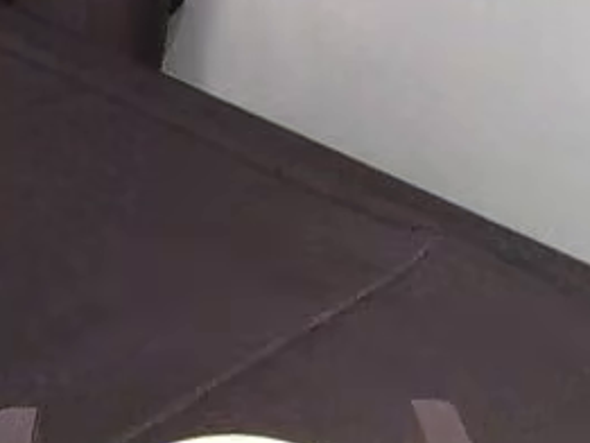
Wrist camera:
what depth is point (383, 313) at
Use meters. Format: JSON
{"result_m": 0.395}
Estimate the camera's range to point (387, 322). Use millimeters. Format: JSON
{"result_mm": 390}
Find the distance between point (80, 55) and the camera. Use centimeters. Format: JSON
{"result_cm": 63.9}
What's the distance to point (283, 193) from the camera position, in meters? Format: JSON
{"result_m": 0.482}
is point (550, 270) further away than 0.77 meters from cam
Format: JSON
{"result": false}
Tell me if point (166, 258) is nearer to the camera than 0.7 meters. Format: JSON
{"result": true}
